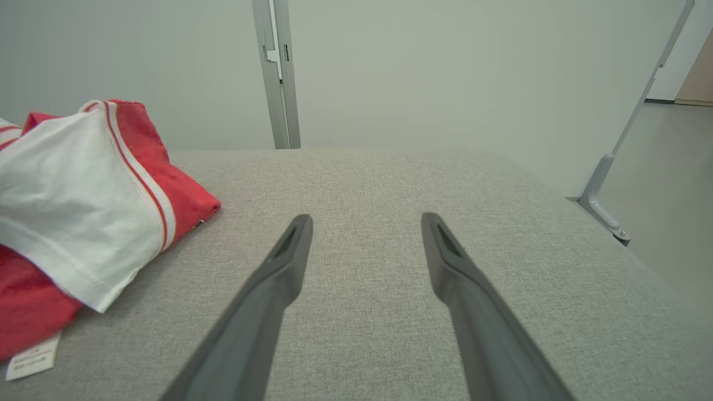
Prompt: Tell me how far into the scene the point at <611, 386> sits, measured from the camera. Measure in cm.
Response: 17.3 cm

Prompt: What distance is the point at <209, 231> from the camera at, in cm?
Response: 27.0 cm

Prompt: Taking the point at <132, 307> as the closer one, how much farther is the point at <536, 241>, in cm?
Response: 8.6 cm

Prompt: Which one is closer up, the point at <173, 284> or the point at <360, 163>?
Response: The point at <173, 284>

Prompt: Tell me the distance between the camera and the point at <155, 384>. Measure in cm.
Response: 16.1 cm

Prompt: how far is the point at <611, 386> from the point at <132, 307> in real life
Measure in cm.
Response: 34.3 cm

